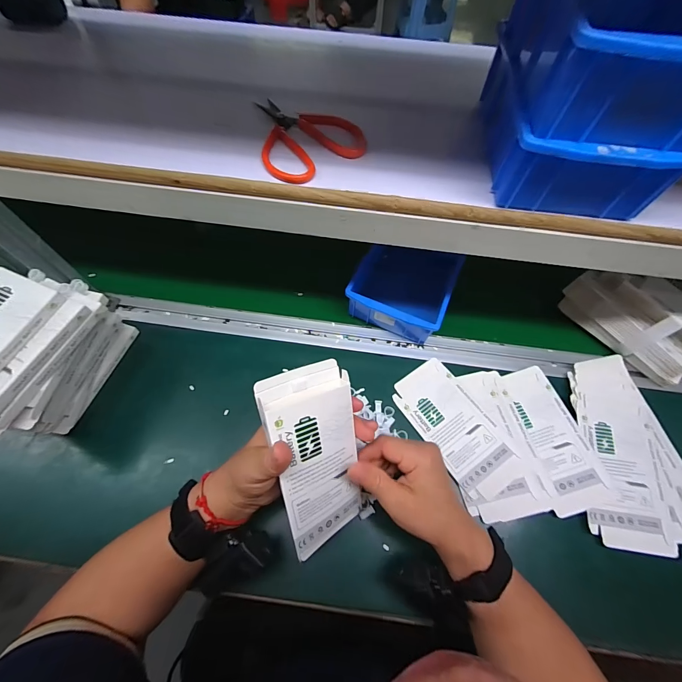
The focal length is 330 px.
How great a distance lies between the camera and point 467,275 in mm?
617

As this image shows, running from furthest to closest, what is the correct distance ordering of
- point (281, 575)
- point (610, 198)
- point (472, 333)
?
point (472, 333)
point (281, 575)
point (610, 198)

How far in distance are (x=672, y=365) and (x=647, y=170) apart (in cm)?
32.2

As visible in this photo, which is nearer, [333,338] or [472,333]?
[333,338]

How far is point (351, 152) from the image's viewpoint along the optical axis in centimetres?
32.0

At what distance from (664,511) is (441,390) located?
27.2 centimetres

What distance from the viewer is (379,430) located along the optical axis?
0.411 m

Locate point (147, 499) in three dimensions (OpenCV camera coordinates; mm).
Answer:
(-227, 186, 388)

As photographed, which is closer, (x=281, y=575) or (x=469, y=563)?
(x=469, y=563)

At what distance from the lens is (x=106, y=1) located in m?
0.450

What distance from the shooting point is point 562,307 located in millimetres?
505

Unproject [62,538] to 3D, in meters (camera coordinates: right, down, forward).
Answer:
(-0.310, 0.220, 0.369)

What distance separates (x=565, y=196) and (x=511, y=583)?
33.8 centimetres

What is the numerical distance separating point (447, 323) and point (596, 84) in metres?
0.492

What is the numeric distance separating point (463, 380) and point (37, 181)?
559 millimetres

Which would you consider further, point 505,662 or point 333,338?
point 333,338

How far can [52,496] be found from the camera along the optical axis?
1.239 ft

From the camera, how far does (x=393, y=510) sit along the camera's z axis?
28.5 cm

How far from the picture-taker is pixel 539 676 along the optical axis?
0.899 ft

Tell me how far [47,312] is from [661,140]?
1.717 ft

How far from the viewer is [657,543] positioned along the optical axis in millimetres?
364

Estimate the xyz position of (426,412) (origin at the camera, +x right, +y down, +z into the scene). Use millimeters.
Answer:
(110, 93, 430)

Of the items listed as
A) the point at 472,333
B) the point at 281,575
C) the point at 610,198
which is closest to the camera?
the point at 610,198
